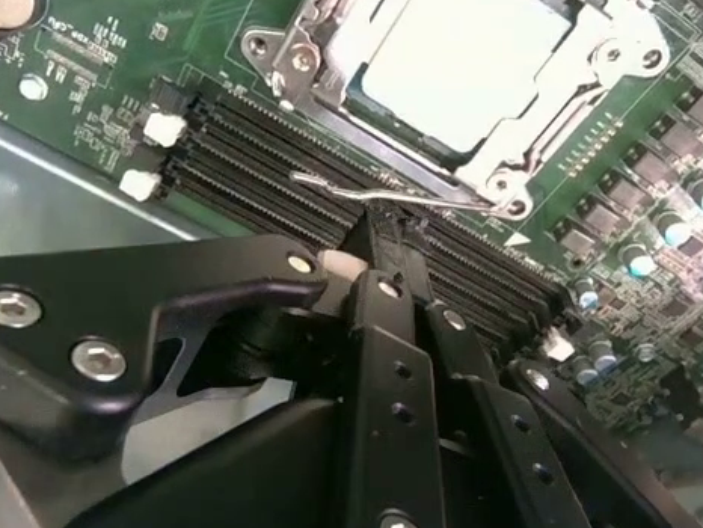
the cpu cover at [317, 33] depth (from camera):
16.1 centimeters
farther from viewpoint the spot at [12, 214] vs the spot at [329, 377]:
the spot at [12, 214]
depth gap the spot at [213, 150] vs the spot at [279, 525]:
12.0 centimeters
the spot at [399, 415] observed depth:
8.3 centimeters
the spot at [638, 521] range from camera:
9.1 centimeters
the spot at [290, 415] range from camera:
8.2 centimeters
dist the spot at [638, 521] to the cpu cover at [317, 33]:
13.4 centimeters
